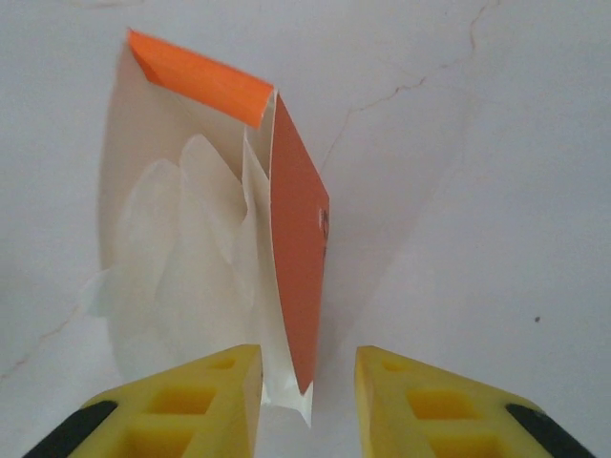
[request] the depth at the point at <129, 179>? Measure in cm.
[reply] Roughly 11.3 cm.
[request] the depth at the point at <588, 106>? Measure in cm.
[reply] Roughly 25.1 cm.
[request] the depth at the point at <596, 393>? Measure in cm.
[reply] Roughly 21.5 cm.
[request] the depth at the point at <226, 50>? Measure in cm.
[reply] Roughly 25.4 cm.
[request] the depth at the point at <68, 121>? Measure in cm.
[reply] Roughly 24.1 cm.
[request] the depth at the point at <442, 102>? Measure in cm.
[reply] Roughly 24.9 cm.
